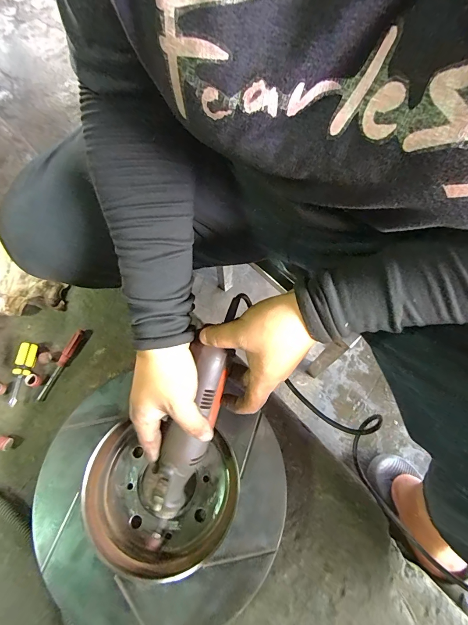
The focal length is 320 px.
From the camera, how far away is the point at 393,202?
16.9 centimetres

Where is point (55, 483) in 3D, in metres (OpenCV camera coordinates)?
(-0.187, 0.179, 0.339)

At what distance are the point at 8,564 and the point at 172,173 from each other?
445 millimetres

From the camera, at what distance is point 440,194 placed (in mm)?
149

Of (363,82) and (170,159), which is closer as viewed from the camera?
(363,82)

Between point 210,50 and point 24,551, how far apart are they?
492 millimetres

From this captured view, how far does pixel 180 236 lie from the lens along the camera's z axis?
0.960 feet

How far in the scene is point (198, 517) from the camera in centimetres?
35.7

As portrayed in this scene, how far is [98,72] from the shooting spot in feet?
0.766

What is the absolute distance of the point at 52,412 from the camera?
0.414m

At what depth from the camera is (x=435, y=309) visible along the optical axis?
21.7 cm

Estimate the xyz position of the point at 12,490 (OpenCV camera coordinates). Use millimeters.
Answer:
(-262, 210, 383)

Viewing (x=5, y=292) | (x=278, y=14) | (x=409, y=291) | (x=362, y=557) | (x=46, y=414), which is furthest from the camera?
(x=5, y=292)

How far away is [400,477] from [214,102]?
609 millimetres

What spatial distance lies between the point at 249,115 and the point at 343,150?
0.166ft

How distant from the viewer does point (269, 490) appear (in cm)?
33.3

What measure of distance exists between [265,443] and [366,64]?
33.1cm

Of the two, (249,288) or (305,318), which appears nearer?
(305,318)

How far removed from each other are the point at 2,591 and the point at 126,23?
20.18 inches

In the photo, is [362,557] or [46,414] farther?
[46,414]

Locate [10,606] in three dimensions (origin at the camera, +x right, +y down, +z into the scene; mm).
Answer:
(-232, 305, 335)

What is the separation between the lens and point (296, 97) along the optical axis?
6.05 inches

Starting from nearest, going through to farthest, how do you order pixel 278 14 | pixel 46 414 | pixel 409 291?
pixel 278 14, pixel 409 291, pixel 46 414
